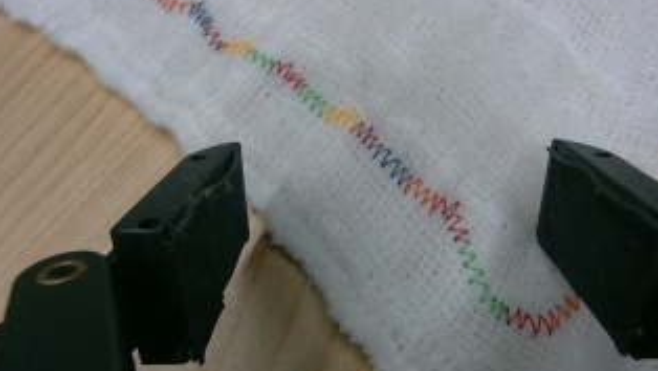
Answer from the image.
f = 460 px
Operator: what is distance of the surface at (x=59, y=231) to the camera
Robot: roughly 4.6 inches
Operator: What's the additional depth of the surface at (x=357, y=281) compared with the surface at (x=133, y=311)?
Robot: roughly 1.3 inches
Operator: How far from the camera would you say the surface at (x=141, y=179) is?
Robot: roughly 4.7 inches
